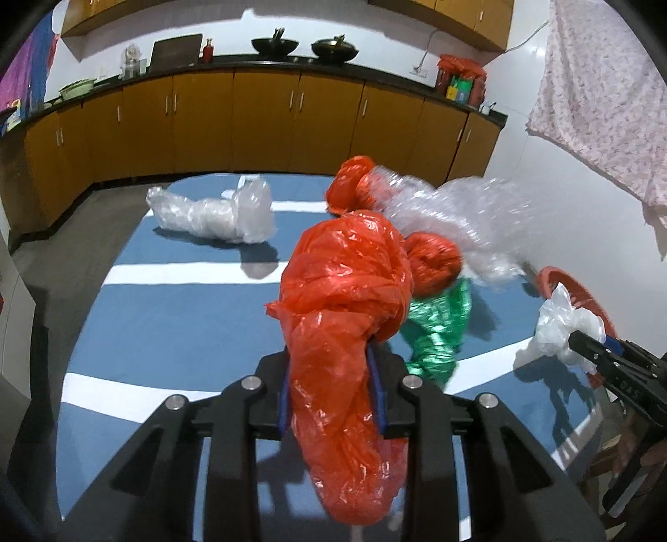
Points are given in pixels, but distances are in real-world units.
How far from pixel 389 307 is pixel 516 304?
26.8 cm

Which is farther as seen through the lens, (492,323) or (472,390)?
(492,323)

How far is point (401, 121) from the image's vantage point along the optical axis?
1397 millimetres

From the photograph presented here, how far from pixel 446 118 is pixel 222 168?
1.526 m

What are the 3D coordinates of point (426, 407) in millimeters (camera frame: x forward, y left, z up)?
(62, -27, -38)

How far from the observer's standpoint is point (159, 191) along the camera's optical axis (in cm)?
23.2

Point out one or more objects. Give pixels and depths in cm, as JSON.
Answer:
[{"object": "red bag", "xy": [346, 299], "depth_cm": 9.3}]

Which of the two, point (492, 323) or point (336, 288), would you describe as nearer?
point (336, 288)

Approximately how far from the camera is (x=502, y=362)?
0.636ft

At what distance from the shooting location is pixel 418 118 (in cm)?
138.7

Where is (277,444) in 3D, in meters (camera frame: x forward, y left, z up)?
(0.130, 0.034, -0.106)

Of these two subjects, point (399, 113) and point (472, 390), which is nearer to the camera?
point (472, 390)

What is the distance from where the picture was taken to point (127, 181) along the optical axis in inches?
51.42

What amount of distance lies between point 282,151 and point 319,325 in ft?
5.181

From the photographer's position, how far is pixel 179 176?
1.410 m

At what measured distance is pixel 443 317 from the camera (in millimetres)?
187

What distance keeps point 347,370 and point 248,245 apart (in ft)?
0.698

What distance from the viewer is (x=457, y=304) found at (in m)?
0.191
